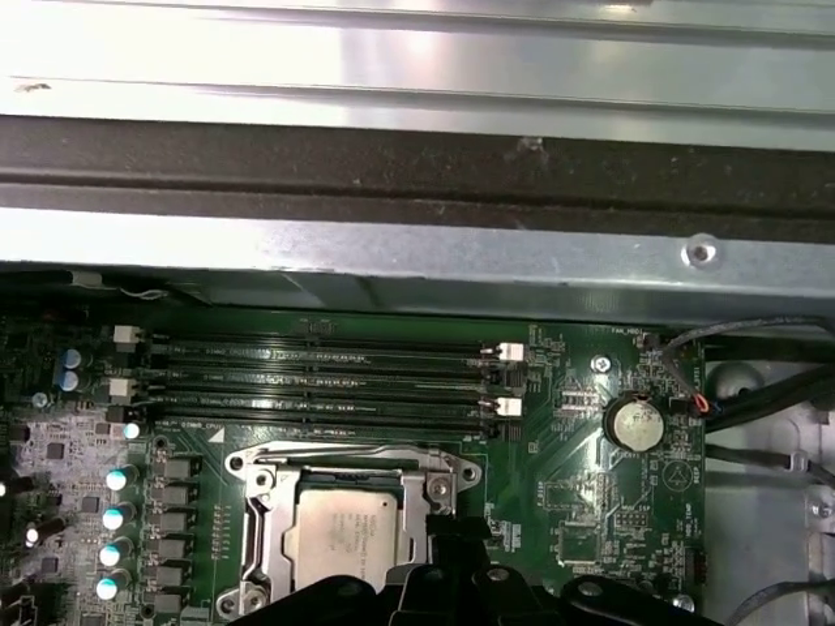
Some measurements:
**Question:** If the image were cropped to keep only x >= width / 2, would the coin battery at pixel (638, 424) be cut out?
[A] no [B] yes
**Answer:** A

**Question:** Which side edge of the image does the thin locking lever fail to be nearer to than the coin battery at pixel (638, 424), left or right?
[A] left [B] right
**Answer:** B

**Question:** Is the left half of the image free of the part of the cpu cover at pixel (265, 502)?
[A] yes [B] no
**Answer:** B

